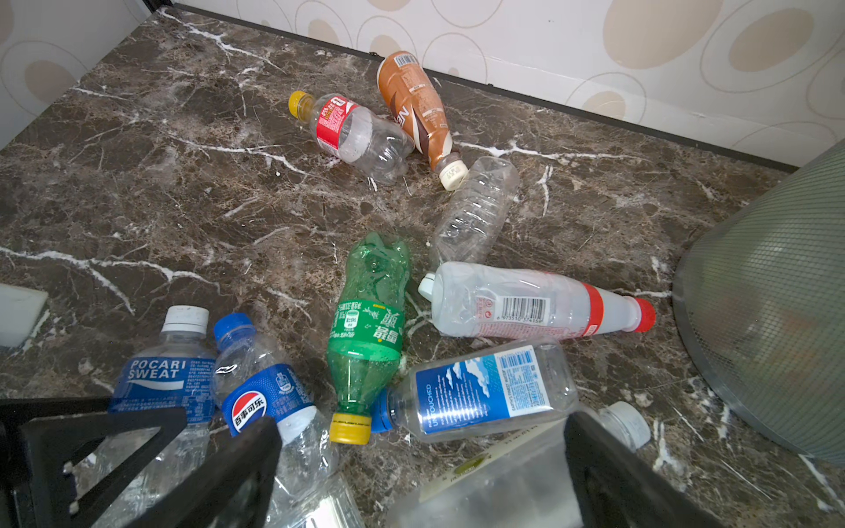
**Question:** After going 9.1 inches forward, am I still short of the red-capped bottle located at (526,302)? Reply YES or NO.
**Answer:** NO.

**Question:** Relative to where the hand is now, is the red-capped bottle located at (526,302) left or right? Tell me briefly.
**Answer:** Right, as far as I can tell.

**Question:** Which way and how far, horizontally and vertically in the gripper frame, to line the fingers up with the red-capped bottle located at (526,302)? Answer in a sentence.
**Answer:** Move 3.4 inches right and 1.9 inches down.

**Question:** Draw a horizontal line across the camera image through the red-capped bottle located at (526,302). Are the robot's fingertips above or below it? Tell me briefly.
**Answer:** In the camera image, the robot's fingertips are below the red-capped bottle located at (526,302).

